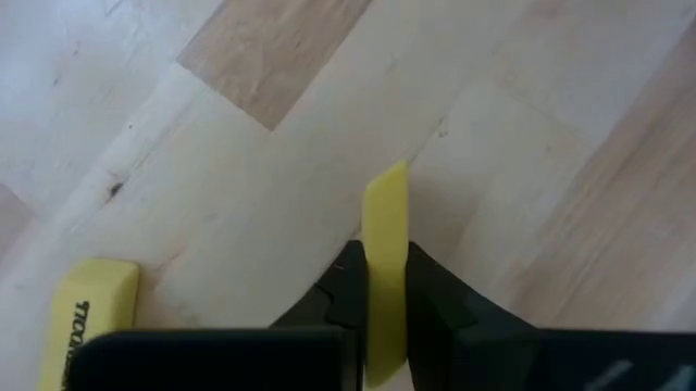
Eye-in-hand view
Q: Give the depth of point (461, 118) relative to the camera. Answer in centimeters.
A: 10.8
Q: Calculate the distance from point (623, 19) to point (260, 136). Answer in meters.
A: 0.117
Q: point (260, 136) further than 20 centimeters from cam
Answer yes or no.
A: no
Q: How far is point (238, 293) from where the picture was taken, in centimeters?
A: 10.9
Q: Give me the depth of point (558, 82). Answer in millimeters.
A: 106
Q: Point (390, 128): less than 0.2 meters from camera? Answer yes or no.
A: yes
